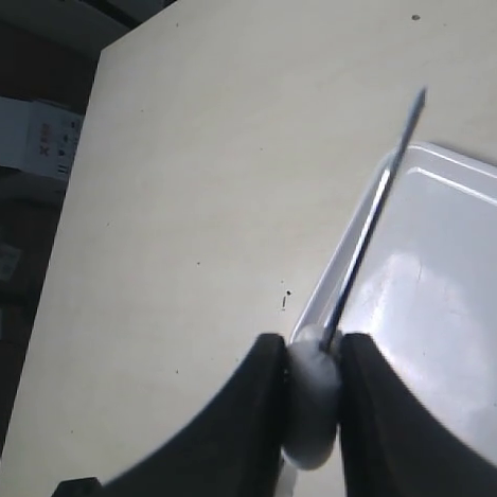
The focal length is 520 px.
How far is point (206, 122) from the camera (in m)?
0.58
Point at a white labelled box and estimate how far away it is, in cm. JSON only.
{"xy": [28, 139], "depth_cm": 137.4}
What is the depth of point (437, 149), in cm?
34.4
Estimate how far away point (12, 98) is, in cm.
148.6
